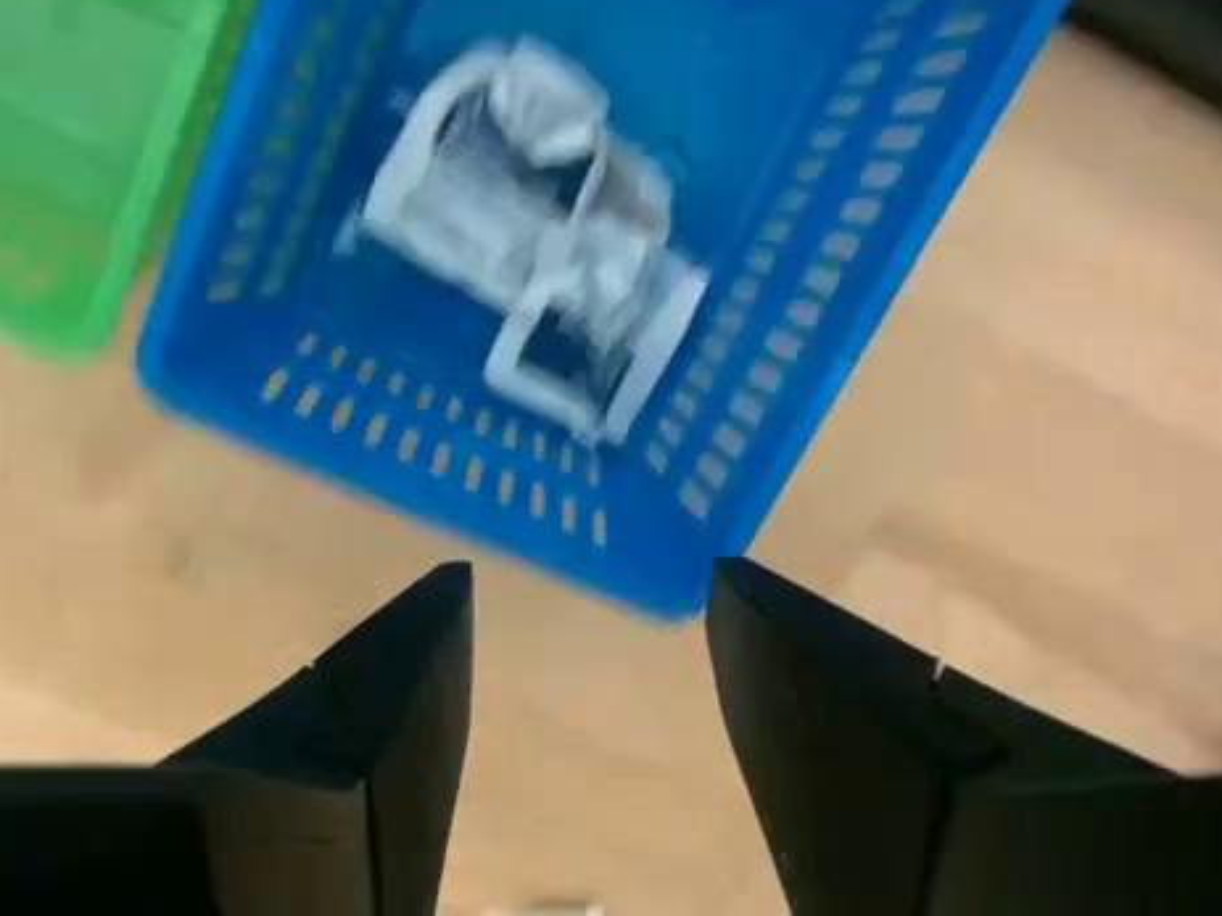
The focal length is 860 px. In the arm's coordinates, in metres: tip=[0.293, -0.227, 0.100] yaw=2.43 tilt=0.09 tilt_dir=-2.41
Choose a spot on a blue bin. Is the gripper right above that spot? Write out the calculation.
Blue bin: pixel (808, 83)
Spot straight below the gripper: (546, 426)
Gap right in the picture ~ 0.057 m
Gap up in the picture ~ 0.074 m
Picture right, in the arm's axes = (cos(yaw), sin(yaw)) = (cos(2.43), sin(2.43)) = (-0.757, 0.653)
Picture up, in the arm's axes = (-sin(yaw), cos(yaw)) = (-0.653, -0.757)
Move = gap right * picture right + gap up * picture up = 0.057 * (-0.757, 0.653) + 0.074 * (-0.653, -0.757) = (-0.091, -0.019) m
New position = tip + move = (0.293, -0.227) + (-0.091, -0.019) = (0.202, -0.246) m
Distance to move = sqrt((-0.091)**2 + (-0.019)**2) = 0.093 m
Lined up (within 0.02 m)? 0.093 >= 0.02, so no
